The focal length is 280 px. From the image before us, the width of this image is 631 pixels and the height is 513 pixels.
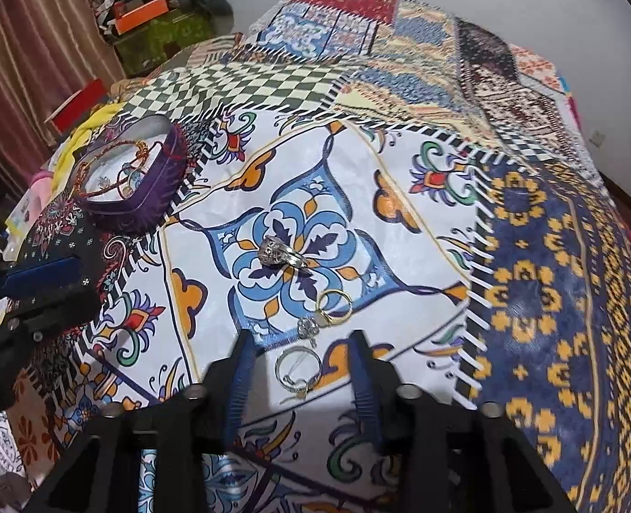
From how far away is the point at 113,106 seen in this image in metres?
0.362

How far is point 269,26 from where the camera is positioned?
1.402 feet

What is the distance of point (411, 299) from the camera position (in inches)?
5.28

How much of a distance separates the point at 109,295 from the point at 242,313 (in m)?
0.095

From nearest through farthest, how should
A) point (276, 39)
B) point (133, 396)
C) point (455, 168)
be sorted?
point (133, 396) < point (455, 168) < point (276, 39)

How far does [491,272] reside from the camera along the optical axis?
0.125m

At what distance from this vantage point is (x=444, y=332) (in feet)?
0.387

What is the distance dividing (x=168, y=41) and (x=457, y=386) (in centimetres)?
167.7

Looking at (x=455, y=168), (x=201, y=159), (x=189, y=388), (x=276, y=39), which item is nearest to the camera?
(x=189, y=388)

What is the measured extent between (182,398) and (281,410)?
5.6 cm

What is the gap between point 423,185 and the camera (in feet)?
0.512

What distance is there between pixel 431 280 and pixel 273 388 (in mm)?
94

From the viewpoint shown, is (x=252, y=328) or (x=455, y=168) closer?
(x=252, y=328)

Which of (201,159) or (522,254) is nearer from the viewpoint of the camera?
(522,254)

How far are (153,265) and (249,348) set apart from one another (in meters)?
0.092

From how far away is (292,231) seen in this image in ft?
0.529

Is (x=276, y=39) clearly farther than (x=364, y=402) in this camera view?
Yes

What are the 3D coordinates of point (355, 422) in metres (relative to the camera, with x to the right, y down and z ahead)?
(0.017, 0.067, 0.101)

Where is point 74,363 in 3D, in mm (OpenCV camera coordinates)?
(-148, 65, 118)

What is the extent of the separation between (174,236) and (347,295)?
0.113m

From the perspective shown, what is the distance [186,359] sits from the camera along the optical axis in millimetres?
127

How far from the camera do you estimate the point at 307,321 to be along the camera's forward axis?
0.139m

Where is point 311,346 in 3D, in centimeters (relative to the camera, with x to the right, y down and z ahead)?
(-0.2, 4.3, 13.1)
